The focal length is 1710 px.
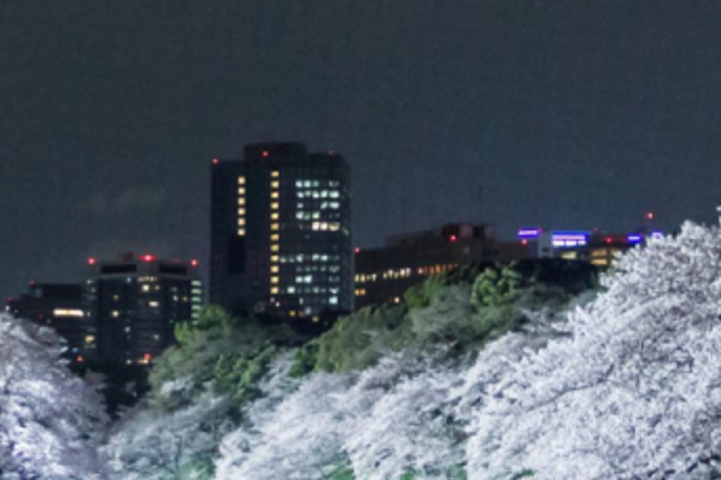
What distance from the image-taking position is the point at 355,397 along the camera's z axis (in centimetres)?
7880

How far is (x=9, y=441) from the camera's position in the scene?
5794 cm

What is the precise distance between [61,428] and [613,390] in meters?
39.6

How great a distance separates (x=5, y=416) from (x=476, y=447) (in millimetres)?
16630

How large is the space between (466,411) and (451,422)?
3043mm

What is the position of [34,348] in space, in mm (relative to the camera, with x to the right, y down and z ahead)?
(-11764, 3951, 61173)

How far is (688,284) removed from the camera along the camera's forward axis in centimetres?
2449

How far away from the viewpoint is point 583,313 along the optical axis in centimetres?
2594

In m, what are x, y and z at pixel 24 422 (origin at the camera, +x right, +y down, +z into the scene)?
(-11.65, 6.33, 58.68)

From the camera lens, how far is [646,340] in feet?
79.6

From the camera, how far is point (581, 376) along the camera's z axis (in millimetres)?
24884

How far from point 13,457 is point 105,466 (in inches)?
489

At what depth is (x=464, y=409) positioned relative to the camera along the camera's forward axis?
6851 cm

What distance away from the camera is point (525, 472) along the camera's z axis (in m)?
58.9

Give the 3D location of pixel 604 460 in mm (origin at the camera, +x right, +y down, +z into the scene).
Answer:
(3145, 2851, 22609)

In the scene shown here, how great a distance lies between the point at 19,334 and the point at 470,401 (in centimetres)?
1827

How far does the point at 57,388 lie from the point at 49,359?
1.79m

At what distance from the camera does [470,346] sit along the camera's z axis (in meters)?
76.1

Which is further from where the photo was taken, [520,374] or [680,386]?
[520,374]
